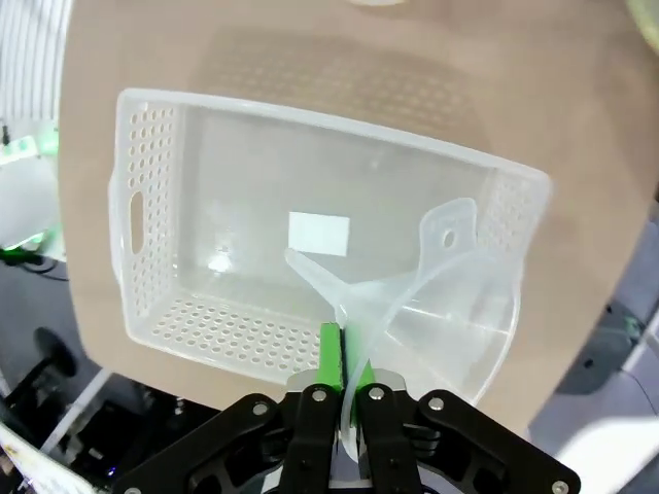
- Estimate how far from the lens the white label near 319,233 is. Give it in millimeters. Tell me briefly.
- In camera coordinates, the white label near 319,233 has a depth of 315 millimeters.
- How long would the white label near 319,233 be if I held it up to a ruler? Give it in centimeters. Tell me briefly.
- At its longest, the white label near 319,233 measures roughly 5.1 centimeters.
